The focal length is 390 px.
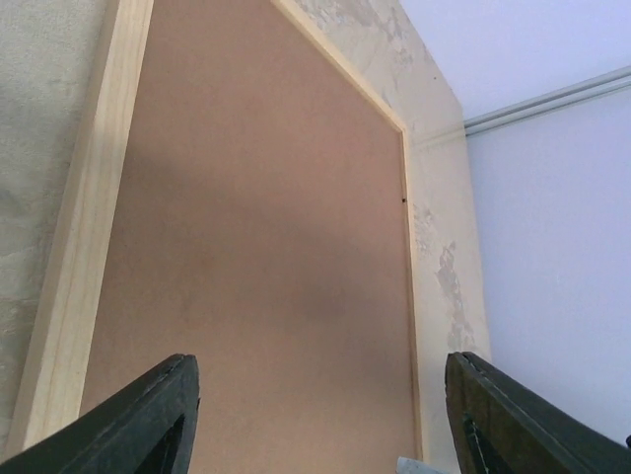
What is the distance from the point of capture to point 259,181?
24.6cm

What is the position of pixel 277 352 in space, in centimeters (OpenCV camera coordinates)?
(-2.4, 6.8, 23.2)

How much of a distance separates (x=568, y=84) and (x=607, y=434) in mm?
625

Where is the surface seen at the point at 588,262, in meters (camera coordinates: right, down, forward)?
(0.474, 0.042, 0.666)

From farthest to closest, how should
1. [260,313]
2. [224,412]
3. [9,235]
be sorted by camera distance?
[260,313] > [224,412] > [9,235]

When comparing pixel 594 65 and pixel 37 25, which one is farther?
pixel 594 65

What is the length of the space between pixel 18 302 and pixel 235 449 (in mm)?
121

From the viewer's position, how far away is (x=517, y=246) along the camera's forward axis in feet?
2.422

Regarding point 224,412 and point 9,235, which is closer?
point 9,235

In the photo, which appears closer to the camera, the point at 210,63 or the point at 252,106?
the point at 210,63

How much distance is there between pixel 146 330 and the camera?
0.168 m

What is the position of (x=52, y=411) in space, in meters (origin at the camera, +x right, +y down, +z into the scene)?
(-0.091, 0.059, 0.131)

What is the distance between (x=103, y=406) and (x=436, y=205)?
0.537 meters

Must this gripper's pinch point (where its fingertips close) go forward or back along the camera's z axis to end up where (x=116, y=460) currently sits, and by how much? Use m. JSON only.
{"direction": "back", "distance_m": 0.033}

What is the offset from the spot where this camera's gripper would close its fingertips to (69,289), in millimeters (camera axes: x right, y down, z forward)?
(-92, -15, 45)

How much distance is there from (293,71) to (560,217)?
632mm

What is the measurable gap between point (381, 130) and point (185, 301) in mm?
300

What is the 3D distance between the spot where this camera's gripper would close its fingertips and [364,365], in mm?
226

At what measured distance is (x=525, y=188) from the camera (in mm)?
759

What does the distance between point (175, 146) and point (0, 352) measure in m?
0.114

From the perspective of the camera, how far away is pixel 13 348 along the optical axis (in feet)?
0.443

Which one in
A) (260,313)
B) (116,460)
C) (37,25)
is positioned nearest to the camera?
(116,460)

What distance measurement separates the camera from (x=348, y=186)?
0.337m

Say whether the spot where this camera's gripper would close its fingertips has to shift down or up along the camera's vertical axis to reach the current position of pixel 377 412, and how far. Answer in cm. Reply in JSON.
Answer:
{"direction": "down", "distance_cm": 10.7}

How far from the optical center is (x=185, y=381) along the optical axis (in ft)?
0.295

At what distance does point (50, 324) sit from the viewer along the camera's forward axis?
133 millimetres

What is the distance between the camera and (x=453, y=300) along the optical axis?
1.788 ft
